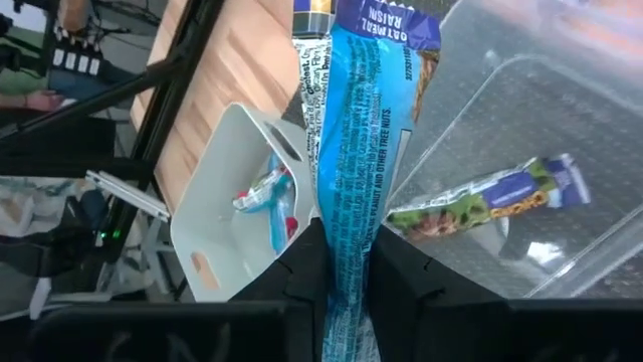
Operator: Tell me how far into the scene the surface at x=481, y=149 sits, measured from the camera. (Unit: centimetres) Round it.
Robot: About 24 cm.
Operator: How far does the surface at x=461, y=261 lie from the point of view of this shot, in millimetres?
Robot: About 243 mm.
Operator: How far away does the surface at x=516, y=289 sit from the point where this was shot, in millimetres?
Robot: About 219 mm.
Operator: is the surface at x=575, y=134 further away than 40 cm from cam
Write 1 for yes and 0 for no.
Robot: 0
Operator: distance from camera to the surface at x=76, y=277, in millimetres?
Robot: About 1777 mm.
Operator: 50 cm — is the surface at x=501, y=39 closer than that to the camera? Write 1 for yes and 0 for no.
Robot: 1
